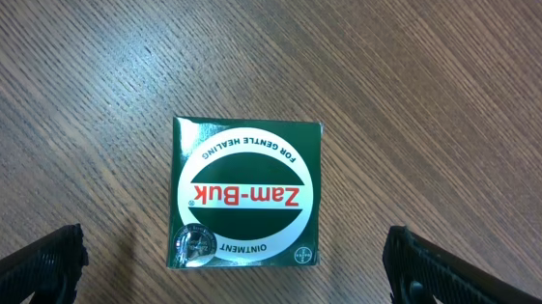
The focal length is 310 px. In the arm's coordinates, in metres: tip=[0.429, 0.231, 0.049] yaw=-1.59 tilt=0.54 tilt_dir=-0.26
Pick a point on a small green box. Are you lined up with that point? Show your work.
Small green box: pixel (247, 173)
Spot straight below the gripper: (222, 217)
Offset right in the image ≈ 0.010 m
Offset up in the image ≈ 0.018 m
Image right, in the arm's axes = (cos(yaw), sin(yaw)) = (cos(-1.59), sin(-1.59)) = (-0.019, -1.000)
Image up, in the arm's axes = (-sin(yaw), cos(yaw)) = (1.000, -0.019)
Move = offset right · image right + offset up · image up = 0.010 · (-0.019, -1.000) + 0.018 · (1.000, -0.019) = (0.018, -0.010) m
Goal = tip + move = (0.429, 0.231) + (0.018, -0.010) = (0.447, 0.221) m
Distance to move = √(0.018² + (-0.010)²) = 0.021 m
Lined up (within 0.02 m)? 0.021 ≥ 0.02, so no
